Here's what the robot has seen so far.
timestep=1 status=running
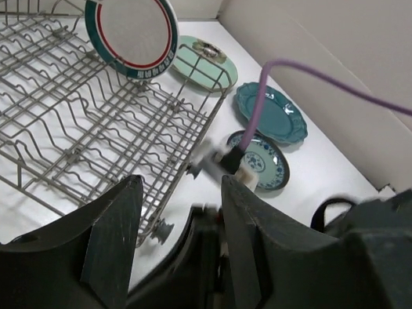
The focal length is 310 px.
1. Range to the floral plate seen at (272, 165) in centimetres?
66.4 cm
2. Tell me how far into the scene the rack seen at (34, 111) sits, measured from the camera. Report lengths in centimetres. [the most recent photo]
48.6 cm
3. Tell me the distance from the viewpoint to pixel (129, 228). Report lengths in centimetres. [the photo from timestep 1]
12.1 cm
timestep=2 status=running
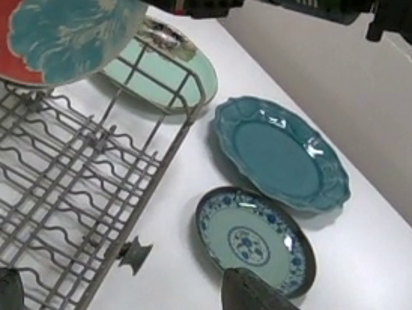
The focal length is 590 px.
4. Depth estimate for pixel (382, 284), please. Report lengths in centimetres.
73.3 cm
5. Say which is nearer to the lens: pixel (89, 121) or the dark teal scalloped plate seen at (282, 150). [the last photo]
pixel (89, 121)
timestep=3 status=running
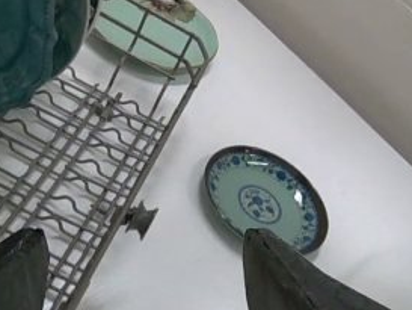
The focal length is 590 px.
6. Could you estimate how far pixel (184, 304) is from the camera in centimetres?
52.5 cm
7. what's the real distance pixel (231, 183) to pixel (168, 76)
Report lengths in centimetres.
15.9 cm
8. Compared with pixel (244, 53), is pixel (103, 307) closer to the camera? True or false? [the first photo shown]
true
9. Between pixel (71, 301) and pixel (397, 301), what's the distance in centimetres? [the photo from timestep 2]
42.7 cm
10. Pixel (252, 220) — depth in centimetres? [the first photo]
8.8 cm
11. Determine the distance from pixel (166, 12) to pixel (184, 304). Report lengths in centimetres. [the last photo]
45.4 cm
